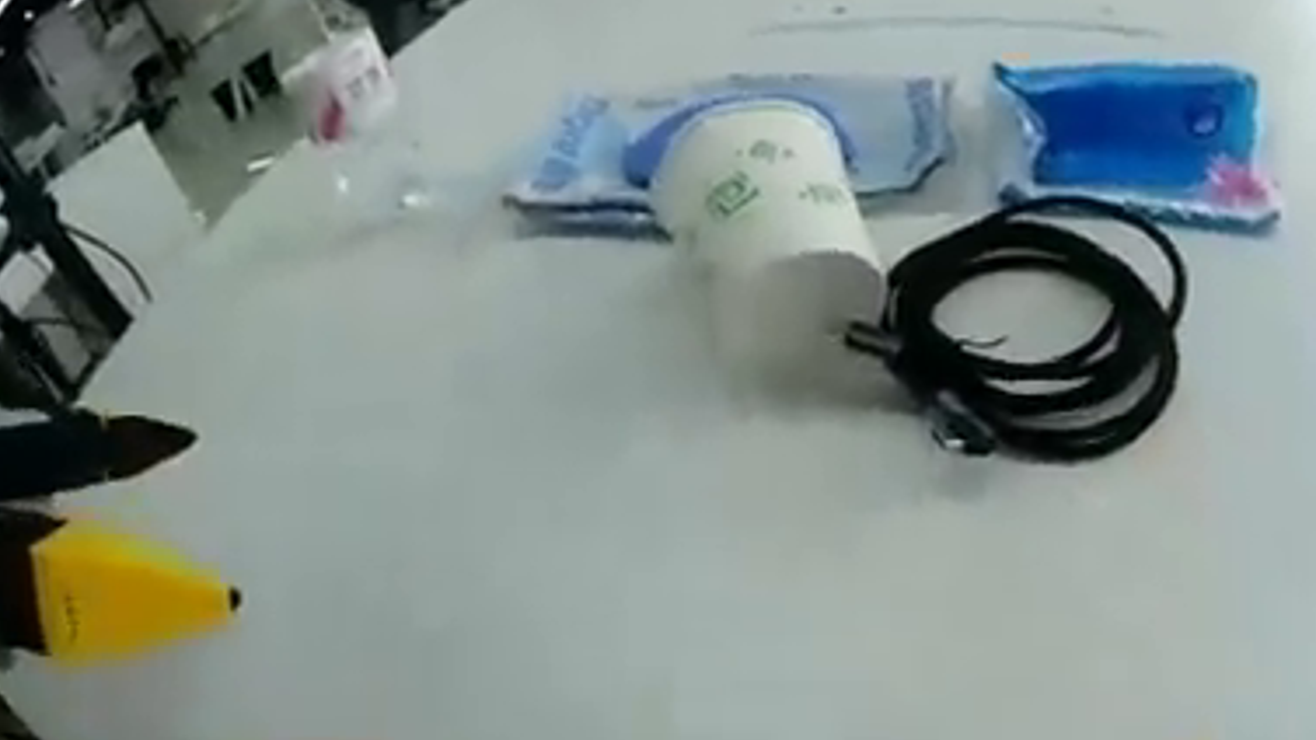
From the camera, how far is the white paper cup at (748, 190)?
21.9 cm
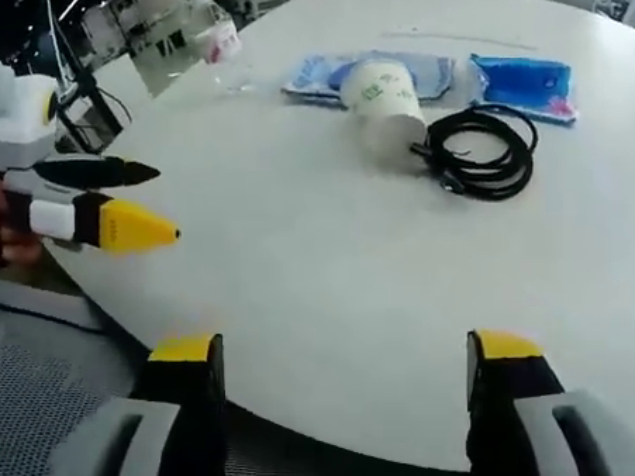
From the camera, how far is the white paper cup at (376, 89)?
23.6 cm
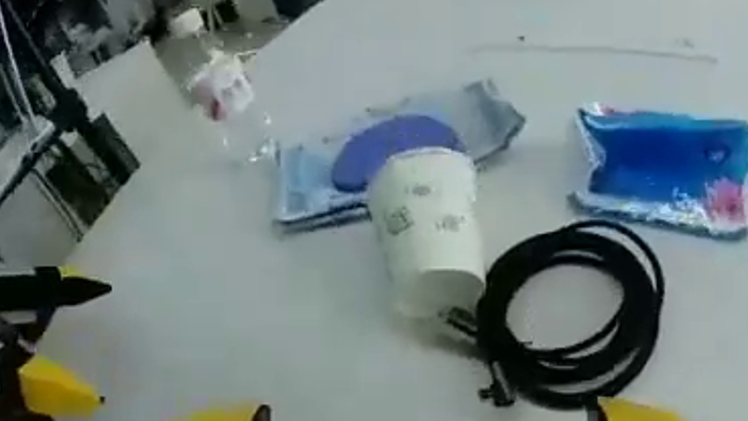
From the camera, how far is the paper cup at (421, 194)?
23.8 cm
